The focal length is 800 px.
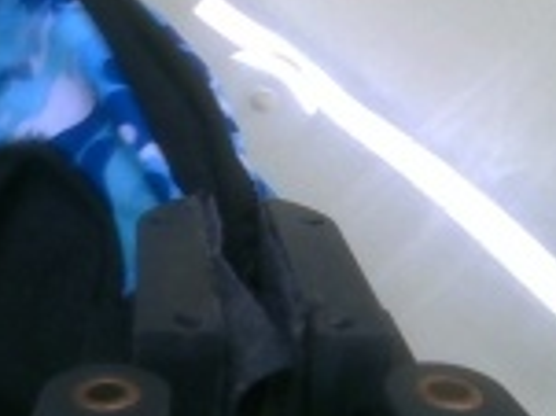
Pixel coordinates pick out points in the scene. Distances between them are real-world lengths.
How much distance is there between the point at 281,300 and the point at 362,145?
0.291ft

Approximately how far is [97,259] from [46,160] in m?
0.02

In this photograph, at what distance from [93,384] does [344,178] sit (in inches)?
4.22

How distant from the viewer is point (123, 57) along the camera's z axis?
112mm

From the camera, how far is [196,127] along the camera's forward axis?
0.355 ft

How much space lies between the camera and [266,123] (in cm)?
17.4

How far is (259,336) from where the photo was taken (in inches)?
3.37

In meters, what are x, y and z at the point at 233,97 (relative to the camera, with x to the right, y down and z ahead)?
(-0.010, -0.024, 0.177)

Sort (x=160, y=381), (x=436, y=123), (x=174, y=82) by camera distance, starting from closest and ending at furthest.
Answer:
(x=160, y=381)
(x=174, y=82)
(x=436, y=123)

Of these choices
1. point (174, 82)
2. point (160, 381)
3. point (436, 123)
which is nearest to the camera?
point (160, 381)

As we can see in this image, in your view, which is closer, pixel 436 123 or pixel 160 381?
pixel 160 381

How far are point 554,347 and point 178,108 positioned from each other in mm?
88

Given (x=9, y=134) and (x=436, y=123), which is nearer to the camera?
(x=9, y=134)

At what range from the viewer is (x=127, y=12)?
0.399 feet

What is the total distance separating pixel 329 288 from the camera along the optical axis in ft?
0.27

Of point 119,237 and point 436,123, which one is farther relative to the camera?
point 436,123

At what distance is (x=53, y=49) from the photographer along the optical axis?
0.12 metres

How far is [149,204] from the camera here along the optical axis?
4.22 inches

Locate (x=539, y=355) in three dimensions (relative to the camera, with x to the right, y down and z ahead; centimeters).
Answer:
(4.7, 2.7, 15.5)

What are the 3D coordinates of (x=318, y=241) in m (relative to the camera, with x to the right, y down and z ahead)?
(0.004, 0.004, 0.093)

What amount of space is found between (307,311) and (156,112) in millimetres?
41

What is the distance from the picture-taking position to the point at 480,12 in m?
0.17

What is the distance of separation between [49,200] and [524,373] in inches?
3.61
